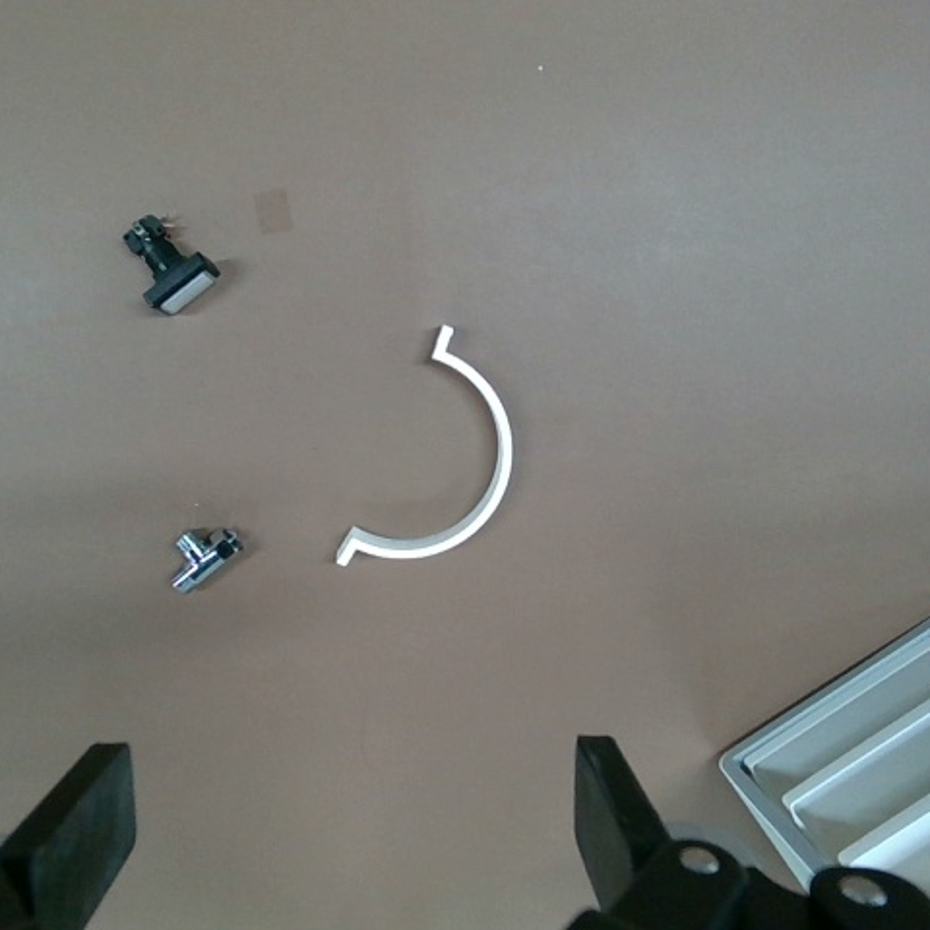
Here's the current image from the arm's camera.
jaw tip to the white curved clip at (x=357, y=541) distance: 40.6 cm
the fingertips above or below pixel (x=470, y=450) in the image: below
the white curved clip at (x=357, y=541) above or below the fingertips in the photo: above
